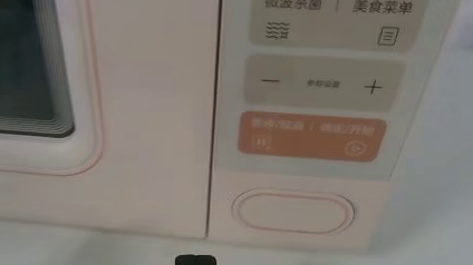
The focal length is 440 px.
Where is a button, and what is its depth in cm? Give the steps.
Location: (295, 210)
Edge pixels: (232, 208), (353, 216)
Apparent span = √((353 − 232)² + (216 − 208)²) = 121 px
Real span ≈ 5.7 cm
Distance = focal length × real span / apparent span = 440 × 5.7 / 121 = 20.7 cm
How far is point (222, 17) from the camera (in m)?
0.158
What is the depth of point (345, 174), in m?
0.193
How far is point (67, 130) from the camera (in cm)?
20.4
